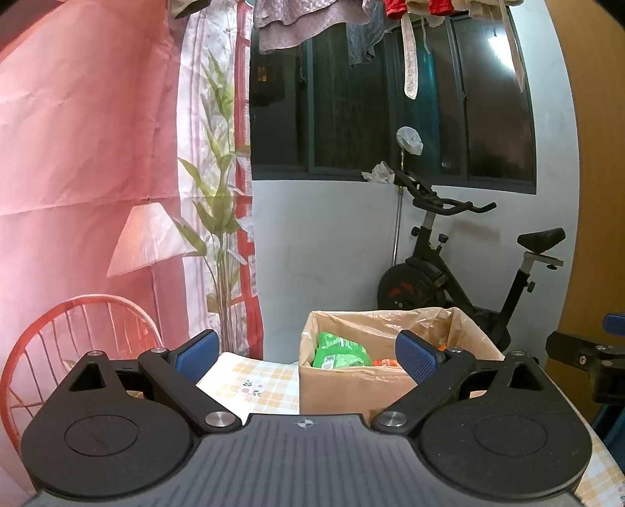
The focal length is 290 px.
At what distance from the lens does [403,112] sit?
1809mm

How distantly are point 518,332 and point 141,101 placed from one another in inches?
70.76

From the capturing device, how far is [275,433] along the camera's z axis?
56 millimetres

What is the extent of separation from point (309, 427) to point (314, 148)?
1645 mm

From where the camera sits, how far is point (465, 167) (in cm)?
152.6

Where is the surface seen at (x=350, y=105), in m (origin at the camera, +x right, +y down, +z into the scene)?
(0.291, -1.038, 1.678)

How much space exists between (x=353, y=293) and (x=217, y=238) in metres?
1.13

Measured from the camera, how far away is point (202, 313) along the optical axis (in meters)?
0.72

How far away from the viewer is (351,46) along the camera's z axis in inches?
42.72

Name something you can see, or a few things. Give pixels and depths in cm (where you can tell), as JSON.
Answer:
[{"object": "cardboard box", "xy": [351, 390], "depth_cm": 35.1}, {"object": "exercise bike", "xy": [450, 280], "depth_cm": 136.8}, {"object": "checked tablecloth", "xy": [257, 385], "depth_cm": 64.3}, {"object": "red wire chair", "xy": [78, 332]}, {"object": "wooden door", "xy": [597, 194]}, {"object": "orange packet", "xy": [385, 362]}]

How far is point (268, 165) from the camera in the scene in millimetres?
1461

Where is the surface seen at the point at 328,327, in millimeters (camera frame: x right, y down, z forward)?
(41, 116, 535)

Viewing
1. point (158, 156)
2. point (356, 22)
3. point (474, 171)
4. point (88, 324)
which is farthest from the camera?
point (474, 171)

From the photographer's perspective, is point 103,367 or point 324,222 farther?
point 324,222

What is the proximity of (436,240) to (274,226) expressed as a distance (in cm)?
86.4

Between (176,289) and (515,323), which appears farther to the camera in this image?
(515,323)

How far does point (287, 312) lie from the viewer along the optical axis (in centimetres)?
147.2

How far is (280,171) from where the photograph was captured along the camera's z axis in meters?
1.46
